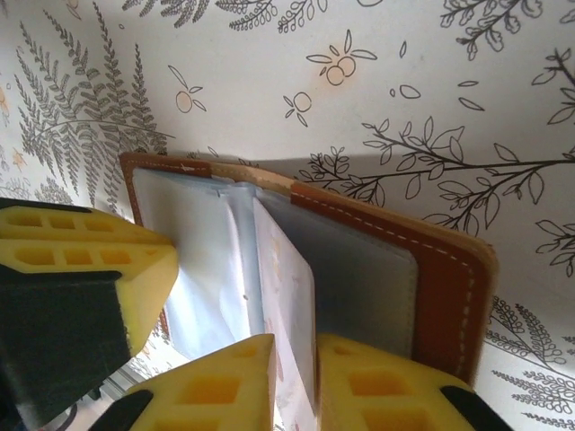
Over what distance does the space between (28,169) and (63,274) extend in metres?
0.19

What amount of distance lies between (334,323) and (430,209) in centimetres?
4.7

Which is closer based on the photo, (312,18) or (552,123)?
(552,123)

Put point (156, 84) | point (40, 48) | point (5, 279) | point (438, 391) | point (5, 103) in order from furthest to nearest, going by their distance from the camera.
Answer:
point (5, 103) → point (40, 48) → point (156, 84) → point (5, 279) → point (438, 391)

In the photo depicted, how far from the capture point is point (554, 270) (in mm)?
80

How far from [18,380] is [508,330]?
0.14 meters

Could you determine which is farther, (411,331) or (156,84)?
(156,84)

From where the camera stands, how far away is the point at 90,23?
0.15 metres

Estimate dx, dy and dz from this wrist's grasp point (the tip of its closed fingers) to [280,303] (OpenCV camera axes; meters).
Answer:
(-0.004, -0.009, 0.013)

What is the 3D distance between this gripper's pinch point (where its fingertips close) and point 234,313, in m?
0.05

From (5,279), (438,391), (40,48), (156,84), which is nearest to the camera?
(438,391)

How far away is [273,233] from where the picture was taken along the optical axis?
105 millimetres

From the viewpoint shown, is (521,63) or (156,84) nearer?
(521,63)

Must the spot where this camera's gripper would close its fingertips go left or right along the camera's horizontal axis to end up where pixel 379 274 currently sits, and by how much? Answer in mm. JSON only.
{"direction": "right", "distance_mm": 23}

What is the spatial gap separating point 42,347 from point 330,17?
122mm

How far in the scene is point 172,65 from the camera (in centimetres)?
12.6

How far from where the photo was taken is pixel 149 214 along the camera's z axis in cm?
15.5

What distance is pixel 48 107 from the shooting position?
19.2 centimetres

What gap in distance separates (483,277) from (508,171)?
0.03 meters

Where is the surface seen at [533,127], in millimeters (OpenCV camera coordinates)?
(51, -18, 72)

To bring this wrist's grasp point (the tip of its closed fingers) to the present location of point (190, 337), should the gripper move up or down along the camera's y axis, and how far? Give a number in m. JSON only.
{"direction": "down", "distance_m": 0.023}

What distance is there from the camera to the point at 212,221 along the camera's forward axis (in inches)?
4.99

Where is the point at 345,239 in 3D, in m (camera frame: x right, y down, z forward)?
(0.015, 0.007, 0.097)

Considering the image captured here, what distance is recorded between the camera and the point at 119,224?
0.471 feet

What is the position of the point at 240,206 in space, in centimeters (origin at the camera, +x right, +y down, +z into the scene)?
(-1.7, -0.3, 11.8)

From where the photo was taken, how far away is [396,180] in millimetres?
94

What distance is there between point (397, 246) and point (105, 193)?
16.4cm
